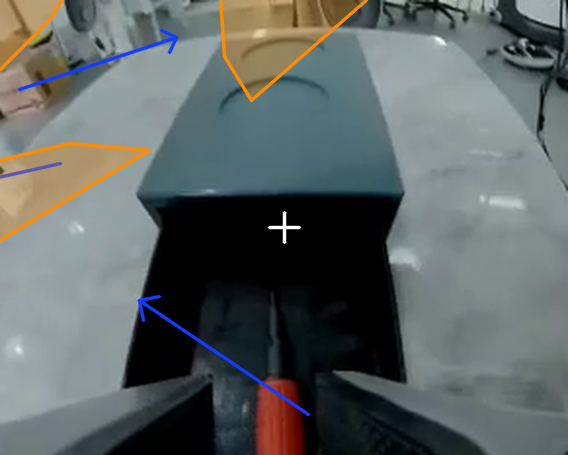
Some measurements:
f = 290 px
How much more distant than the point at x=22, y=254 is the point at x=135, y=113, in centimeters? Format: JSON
{"result_cm": 12.7}
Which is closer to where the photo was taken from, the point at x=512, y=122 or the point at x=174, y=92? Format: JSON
{"result": "point at x=512, y=122"}
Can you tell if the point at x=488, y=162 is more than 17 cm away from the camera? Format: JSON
{"result": true}
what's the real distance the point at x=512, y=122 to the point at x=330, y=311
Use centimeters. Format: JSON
{"result_cm": 30.1}
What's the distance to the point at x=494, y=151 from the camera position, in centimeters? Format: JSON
{"result_cm": 24.8}
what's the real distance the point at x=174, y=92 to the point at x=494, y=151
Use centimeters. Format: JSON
{"result_cm": 38.9}
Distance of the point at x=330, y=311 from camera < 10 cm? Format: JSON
{"result": false}
